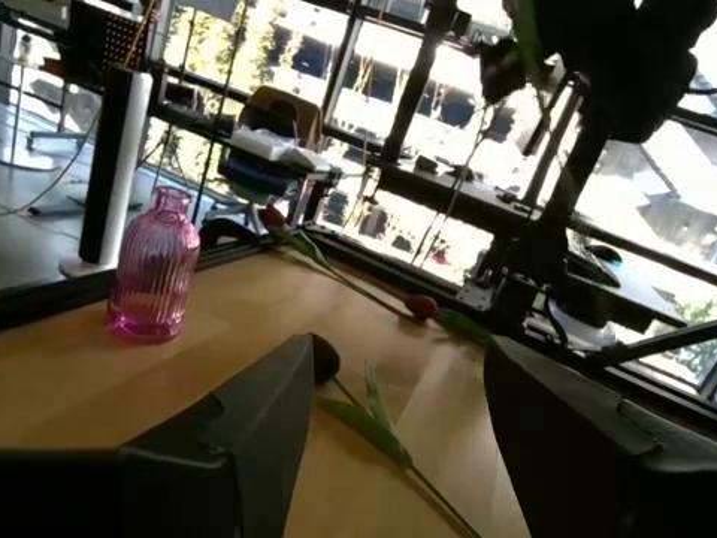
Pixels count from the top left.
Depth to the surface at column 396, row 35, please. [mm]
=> 3346
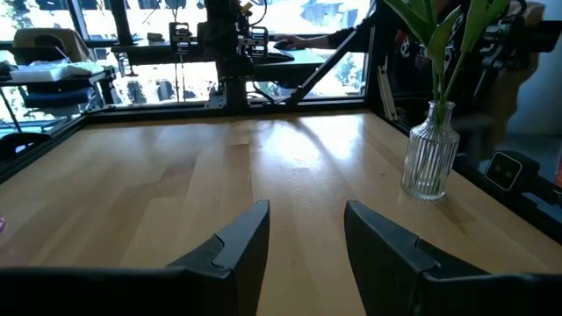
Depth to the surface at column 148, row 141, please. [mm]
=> 581
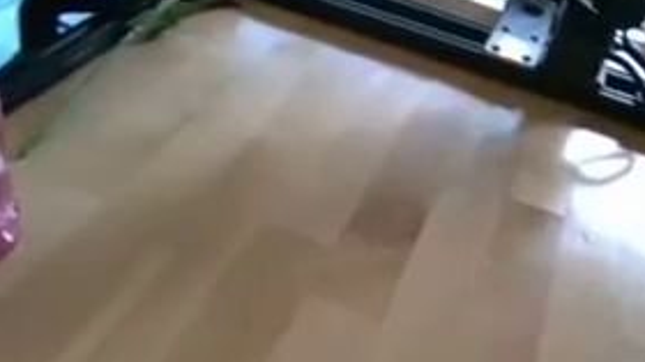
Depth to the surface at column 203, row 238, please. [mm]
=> 465
